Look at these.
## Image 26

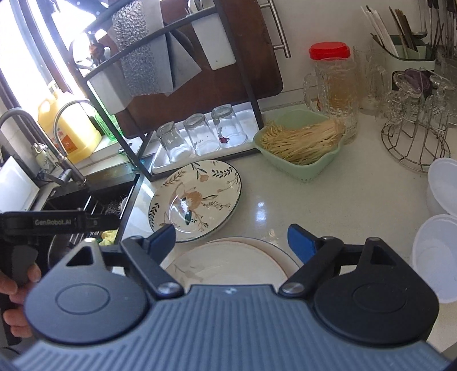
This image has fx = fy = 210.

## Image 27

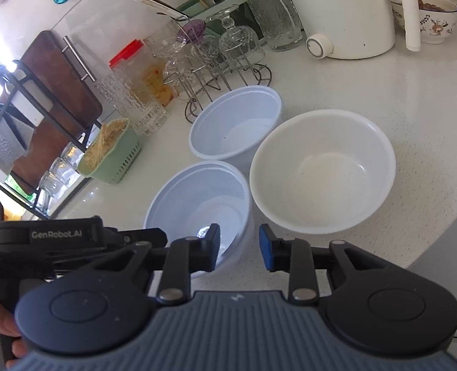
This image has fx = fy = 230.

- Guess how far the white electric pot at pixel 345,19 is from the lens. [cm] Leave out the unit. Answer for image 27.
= 22.0
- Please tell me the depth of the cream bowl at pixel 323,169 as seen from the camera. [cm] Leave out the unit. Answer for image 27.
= 20.8
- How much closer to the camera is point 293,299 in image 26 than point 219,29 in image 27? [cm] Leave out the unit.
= 27.0
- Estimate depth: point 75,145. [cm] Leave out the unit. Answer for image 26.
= 62.2
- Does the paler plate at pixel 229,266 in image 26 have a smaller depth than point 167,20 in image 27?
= Yes.
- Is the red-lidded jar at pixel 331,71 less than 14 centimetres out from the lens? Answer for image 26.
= No.
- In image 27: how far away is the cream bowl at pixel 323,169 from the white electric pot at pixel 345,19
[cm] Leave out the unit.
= 22.5
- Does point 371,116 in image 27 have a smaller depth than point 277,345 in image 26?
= No.
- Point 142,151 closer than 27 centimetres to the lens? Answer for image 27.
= No.
